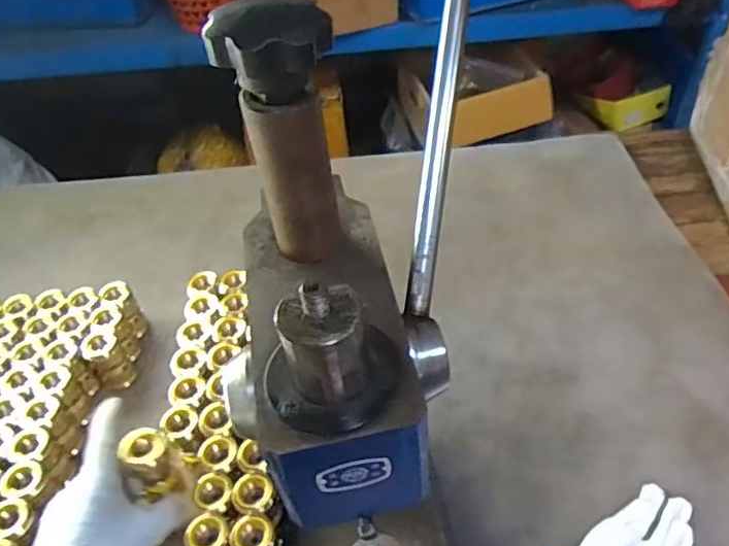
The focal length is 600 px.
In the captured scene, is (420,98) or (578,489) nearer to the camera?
(578,489)

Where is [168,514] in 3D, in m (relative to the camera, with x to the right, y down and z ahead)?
(-0.149, 0.187, 0.478)

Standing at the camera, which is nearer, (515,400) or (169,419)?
(169,419)

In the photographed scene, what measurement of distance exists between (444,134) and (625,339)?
16.25 inches

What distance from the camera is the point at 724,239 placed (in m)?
0.730

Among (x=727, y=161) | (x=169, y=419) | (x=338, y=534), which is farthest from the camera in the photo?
(x=727, y=161)

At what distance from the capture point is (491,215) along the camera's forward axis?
2.551 feet

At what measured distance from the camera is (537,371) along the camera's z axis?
1.998 feet

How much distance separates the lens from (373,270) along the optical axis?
28.8 cm

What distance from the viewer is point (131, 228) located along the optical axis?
821 millimetres

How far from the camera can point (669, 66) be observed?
5.427ft

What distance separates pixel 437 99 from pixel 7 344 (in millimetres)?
510

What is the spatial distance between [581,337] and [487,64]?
966 millimetres

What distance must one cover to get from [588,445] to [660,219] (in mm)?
351

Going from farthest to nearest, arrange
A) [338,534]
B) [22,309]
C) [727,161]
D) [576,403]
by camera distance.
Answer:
[727,161], [22,309], [576,403], [338,534]

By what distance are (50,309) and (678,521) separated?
24.40 inches

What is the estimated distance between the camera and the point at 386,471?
25.5cm

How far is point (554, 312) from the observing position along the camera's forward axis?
2.148 feet

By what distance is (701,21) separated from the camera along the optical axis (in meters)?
1.290

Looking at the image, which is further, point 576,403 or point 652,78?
point 652,78

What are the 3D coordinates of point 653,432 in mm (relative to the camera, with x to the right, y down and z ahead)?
(272, 149, 540)

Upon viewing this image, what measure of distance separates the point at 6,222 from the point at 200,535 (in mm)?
561

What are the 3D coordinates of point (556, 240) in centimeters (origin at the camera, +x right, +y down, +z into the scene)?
(24.3, -4.1, 73.7)
